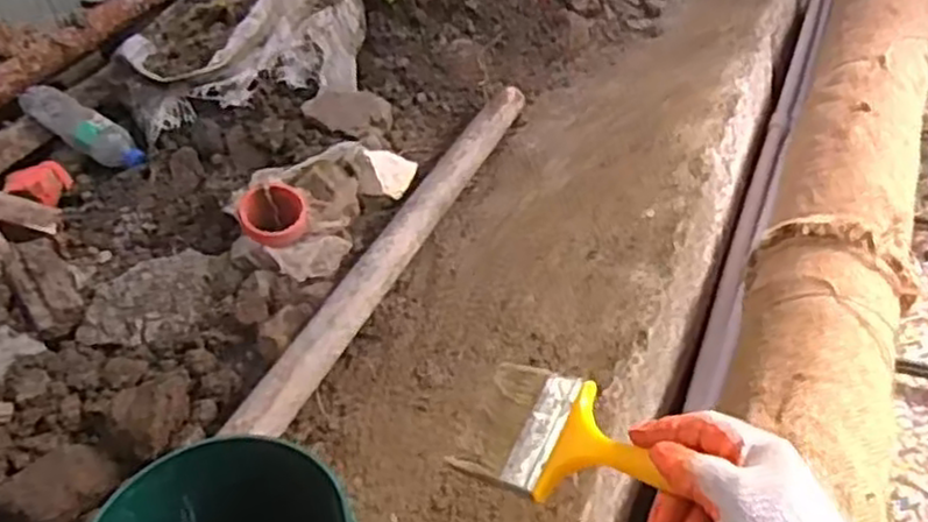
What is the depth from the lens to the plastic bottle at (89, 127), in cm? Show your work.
Edges: (23, 92), (141, 165)
True span across the view ≈ 19.2 cm
Span in pixels = √((141 - 23)² + (165 - 92)²) = 139 px
Focal length ≈ 830 px
Depth = focal length · true span / span in pixels = 830 · 19.2 / 139 = 114.6 cm
